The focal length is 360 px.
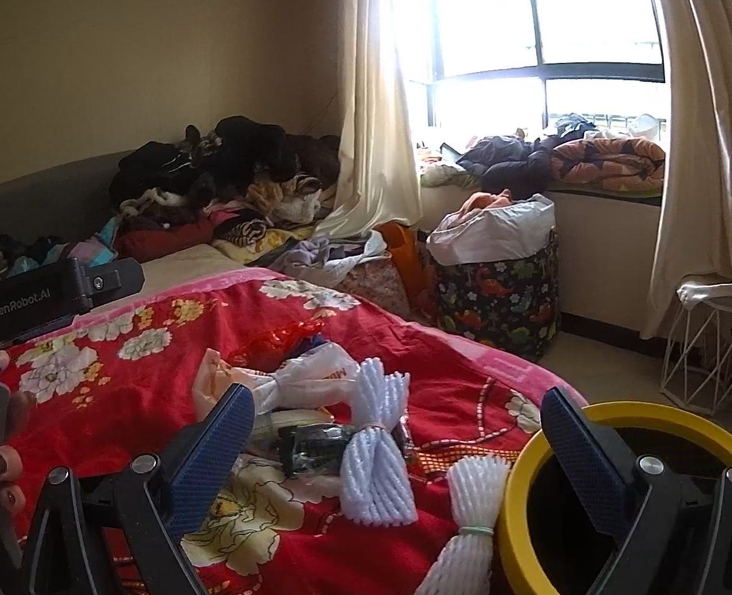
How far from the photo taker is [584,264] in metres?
1.286

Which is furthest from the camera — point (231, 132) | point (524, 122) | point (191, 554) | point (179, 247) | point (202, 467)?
point (524, 122)

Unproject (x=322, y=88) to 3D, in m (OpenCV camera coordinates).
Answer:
(-0.350, -1.546, 2.295)

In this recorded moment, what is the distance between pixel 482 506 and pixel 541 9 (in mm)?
2625

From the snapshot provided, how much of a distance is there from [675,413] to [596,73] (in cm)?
213.8

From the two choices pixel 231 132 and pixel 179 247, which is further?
pixel 231 132

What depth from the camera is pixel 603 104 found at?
1.494 m

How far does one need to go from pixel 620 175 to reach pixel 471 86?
1513 mm

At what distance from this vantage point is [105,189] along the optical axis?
61.43 inches

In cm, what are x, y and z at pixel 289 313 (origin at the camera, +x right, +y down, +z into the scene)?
(-12.9, 2.7, 59.1)

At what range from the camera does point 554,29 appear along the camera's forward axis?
1.524 m

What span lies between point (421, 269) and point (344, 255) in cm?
48.8

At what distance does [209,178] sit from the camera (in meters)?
1.606

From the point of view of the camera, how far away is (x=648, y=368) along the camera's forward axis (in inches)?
41.86

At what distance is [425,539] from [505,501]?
0.064 metres

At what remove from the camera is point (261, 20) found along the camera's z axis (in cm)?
213.1

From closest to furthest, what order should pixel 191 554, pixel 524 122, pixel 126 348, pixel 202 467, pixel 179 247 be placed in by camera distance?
pixel 202 467
pixel 191 554
pixel 126 348
pixel 179 247
pixel 524 122

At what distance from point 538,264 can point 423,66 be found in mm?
2030

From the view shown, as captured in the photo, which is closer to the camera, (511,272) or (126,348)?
(126,348)

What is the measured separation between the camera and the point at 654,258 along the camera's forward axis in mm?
938

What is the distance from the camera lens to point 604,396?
1.002 m

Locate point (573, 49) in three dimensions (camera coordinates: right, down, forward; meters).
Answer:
(1.231, -1.528, 1.493)

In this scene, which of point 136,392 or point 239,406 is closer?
point 239,406
